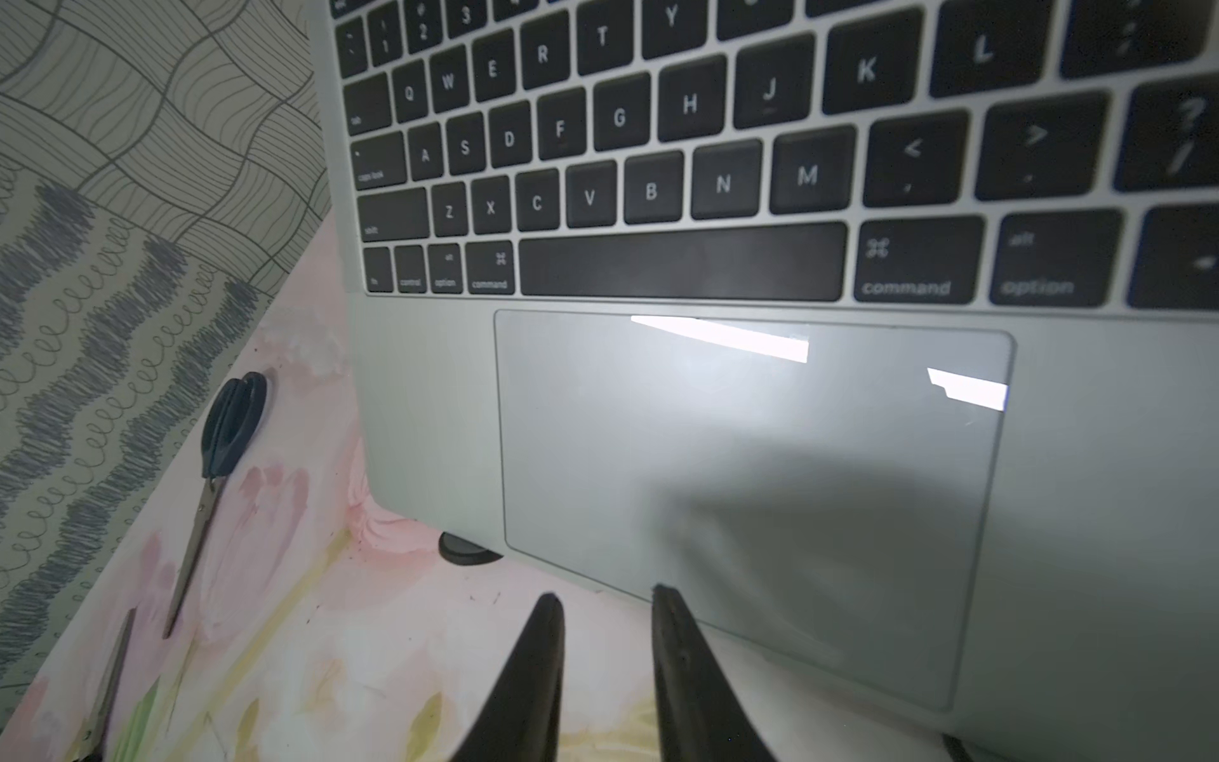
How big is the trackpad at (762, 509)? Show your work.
Real span ≈ 13.8 cm
Endpoints: (505, 498), (980, 520)
Span in pixels = √((980 − 505)² + (520 − 498)²) = 476 px
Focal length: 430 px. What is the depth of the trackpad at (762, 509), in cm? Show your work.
Depth = focal length × real span ÷ span in pixels = 430 × 13.8 ÷ 476 = 12.5 cm
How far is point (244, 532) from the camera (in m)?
0.266
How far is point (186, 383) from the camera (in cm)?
38.0
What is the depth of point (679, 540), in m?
0.130
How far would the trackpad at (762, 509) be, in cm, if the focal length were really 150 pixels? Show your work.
Depth = focal length × real span ÷ span in pixels = 150 × 13.8 ÷ 476 = 4.3 cm
